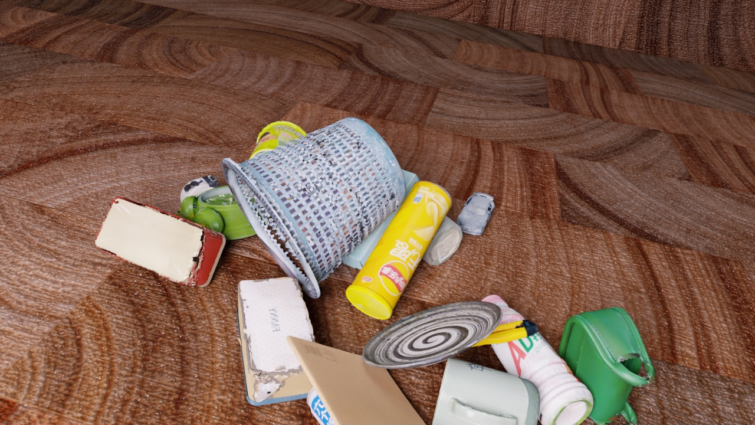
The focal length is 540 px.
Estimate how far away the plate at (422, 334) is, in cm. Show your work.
Edge pixels: (362, 358), (500, 312)
Real size across the view ~ 17.8 cm
Size in the image = sqrt((500 - 362)**2 + (358 - 312)**2) = 145 px
Depth = focal length * real size / size in the image = 540 * 17.8 / 145 = 66.3 cm
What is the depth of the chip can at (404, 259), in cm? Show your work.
Edge pixels: (434, 183), (363, 313)
Real size across the view ~ 21.7 cm
Size in the image = sqrt((434 - 363)**2 + (313 - 183)**2) = 148 px
Depth = focal length * real size / size in the image = 540 * 21.7 / 148 = 79.2 cm
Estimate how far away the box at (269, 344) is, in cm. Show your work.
Edge pixels: (269, 278), (284, 401)
Real size across the view ~ 15.7 cm
Size in the image = sqrt((284 - 269)**2 + (401 - 278)**2) = 124 px
Depth = focal length * real size / size in the image = 540 * 15.7 / 124 = 68.4 cm
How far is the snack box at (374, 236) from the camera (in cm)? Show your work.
Edge pixels: (412, 173), (350, 267)
Real size across the view ~ 18.1 cm
Size in the image = sqrt((412 - 350)**2 + (267 - 173)**2) = 113 px
Depth = focal length * real size / size in the image = 540 * 18.1 / 113 = 86.5 cm
